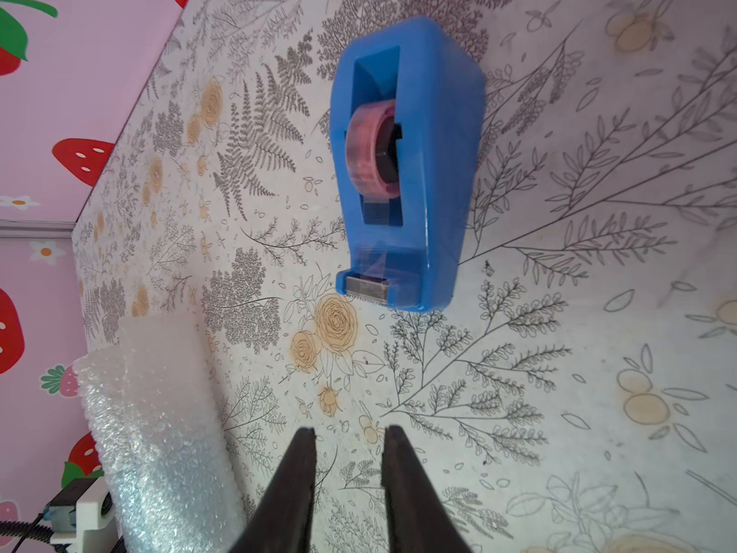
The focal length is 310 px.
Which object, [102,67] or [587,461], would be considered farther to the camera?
[102,67]

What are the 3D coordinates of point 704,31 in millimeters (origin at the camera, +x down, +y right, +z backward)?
(-78, 114, -113)

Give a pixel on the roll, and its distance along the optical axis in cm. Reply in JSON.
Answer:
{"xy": [158, 432], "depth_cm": 27.0}

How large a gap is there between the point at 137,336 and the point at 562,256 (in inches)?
13.27

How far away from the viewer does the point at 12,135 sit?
43.1cm

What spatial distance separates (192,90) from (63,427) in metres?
0.74

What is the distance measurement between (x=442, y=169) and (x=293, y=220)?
0.450 feet

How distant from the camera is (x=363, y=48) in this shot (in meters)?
0.13

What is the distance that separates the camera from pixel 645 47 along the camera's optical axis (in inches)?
4.75

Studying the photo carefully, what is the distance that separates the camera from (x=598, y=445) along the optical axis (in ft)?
0.45

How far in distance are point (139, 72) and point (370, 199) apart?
47.0cm

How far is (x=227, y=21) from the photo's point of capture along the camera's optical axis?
26.8cm

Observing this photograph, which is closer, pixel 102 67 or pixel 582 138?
pixel 582 138

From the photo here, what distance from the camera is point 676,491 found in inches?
4.97

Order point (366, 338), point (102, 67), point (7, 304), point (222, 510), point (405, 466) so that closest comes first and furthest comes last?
point (405, 466) → point (366, 338) → point (222, 510) → point (102, 67) → point (7, 304)

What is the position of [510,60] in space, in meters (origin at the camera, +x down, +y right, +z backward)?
(-0.092, 0.064, -0.145)

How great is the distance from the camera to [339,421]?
0.22m

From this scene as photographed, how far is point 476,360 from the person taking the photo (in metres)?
0.17
